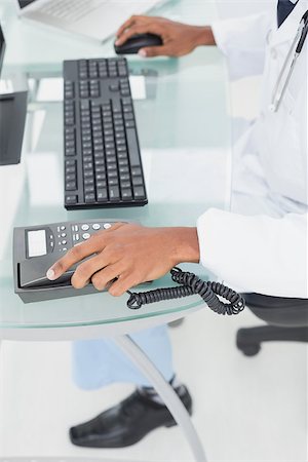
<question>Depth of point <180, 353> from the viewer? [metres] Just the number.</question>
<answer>2.71</answer>
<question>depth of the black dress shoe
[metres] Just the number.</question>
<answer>2.53</answer>
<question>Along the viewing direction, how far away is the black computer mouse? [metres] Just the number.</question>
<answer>2.30</answer>
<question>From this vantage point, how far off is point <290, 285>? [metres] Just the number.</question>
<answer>1.83</answer>
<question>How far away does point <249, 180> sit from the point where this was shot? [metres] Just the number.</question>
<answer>2.23</answer>
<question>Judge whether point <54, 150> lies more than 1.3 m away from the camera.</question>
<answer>Yep</answer>
